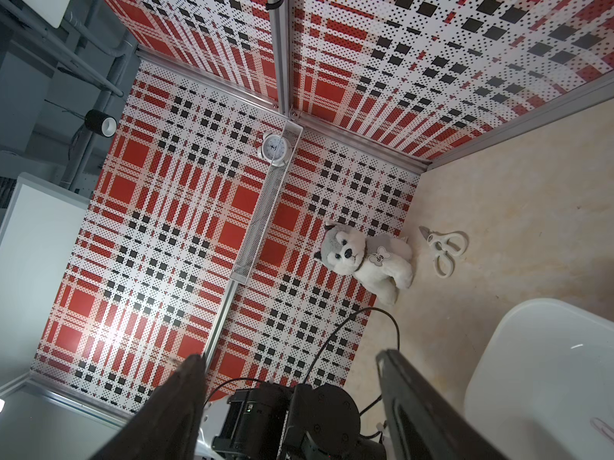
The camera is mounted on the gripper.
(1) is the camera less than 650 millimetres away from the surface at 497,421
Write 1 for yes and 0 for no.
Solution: 1
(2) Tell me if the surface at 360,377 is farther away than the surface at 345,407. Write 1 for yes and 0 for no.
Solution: 1
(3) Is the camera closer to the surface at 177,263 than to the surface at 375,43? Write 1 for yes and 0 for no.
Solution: 0
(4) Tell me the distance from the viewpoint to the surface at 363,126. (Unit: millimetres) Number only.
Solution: 754
